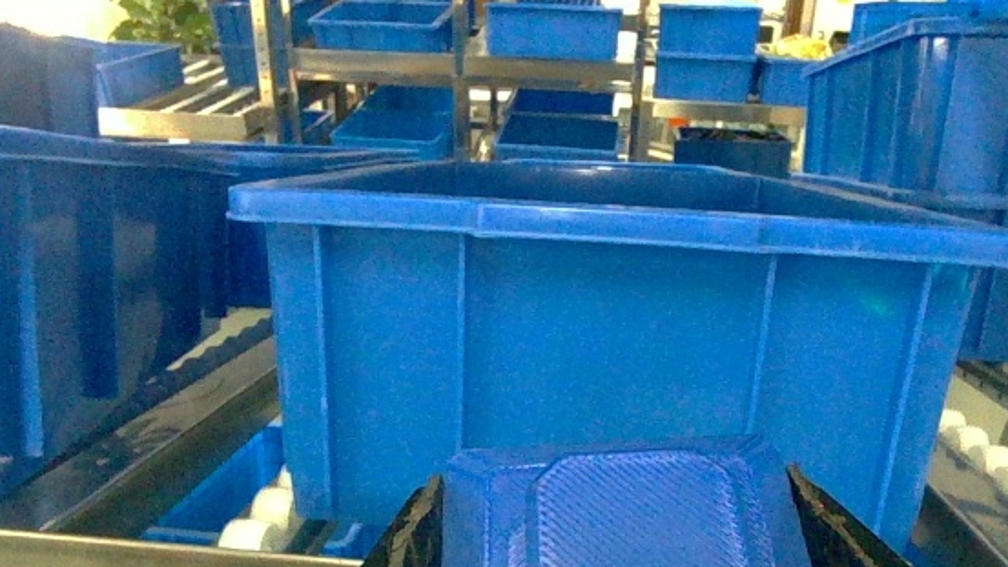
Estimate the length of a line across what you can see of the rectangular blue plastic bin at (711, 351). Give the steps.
Physical span ≈ 30.4 cm
Edges: (277, 332), (952, 363)
Apparent span = sqrt((952 - 277)^2 + (363 - 332)^2) = 676 px
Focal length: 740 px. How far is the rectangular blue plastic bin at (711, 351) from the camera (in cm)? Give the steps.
Distance from the camera = focal length * physical span / apparent span = 740 * 30.4 / 676 = 33.3 cm
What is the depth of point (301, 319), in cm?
33.4
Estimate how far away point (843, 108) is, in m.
0.87
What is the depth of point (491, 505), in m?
0.08
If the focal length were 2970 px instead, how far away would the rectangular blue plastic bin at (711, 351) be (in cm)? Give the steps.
Distance from the camera = focal length * physical span / apparent span = 2970 * 30.4 / 676 = 133.6 cm
